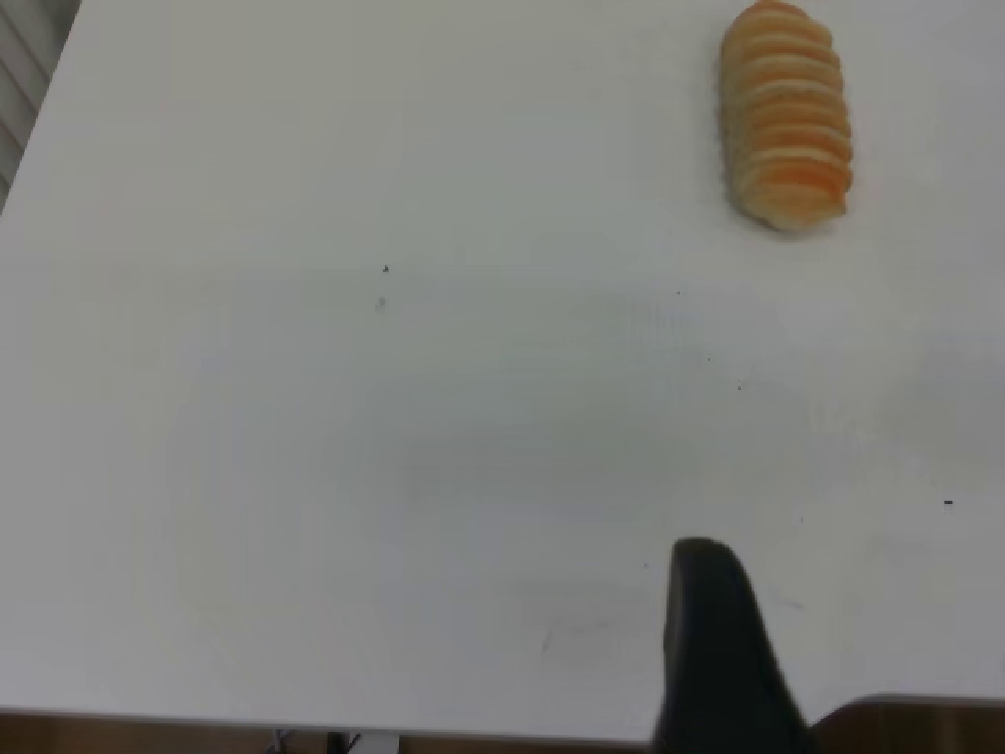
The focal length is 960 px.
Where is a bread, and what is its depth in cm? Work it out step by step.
Location: (787, 132)
Endpoints: (722, 123), (845, 106)
Apparent span = √((845 - 722)² + (123 - 106)²) = 124 px
True span ≈ 6.4 cm
Depth = focal length × true span / apparent span = 960 × 6.4 / 124 = 49.5 cm
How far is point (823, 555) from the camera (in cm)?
44.3
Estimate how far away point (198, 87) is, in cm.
56.6
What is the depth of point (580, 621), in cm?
43.0
